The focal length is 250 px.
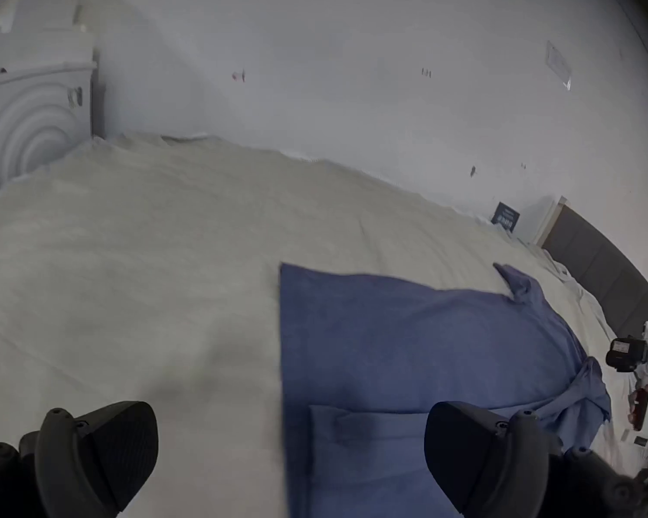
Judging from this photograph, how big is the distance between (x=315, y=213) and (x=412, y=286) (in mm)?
188

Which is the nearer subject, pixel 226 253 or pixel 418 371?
pixel 418 371

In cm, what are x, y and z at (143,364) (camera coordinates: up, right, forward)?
(-7.2, -12.5, 13.0)

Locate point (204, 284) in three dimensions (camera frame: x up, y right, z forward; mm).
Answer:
(-22, -109, 208)

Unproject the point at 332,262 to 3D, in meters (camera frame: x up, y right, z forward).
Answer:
(-0.005, 0.011, 0.296)

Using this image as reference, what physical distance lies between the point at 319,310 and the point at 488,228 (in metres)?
0.848

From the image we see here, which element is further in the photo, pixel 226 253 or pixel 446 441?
pixel 226 253

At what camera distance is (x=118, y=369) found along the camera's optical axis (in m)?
0.118

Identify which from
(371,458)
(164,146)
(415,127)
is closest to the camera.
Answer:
(371,458)

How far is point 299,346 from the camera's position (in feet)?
0.618

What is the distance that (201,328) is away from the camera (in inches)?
6.73

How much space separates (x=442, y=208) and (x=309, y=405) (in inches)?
29.49

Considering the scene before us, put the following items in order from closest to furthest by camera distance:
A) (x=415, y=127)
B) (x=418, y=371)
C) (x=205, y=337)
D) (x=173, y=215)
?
(x=205, y=337), (x=418, y=371), (x=173, y=215), (x=415, y=127)

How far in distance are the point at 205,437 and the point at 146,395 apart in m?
0.049

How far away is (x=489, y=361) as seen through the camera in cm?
24.0

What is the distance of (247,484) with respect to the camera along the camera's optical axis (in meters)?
0.096

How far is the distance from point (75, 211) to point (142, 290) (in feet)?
0.744

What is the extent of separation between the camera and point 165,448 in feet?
0.310

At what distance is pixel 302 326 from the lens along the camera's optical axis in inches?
8.10

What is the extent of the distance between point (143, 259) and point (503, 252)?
0.800 metres

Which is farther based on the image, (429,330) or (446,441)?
(429,330)

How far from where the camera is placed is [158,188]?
0.336 meters

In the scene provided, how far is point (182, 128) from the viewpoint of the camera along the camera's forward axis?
761 mm
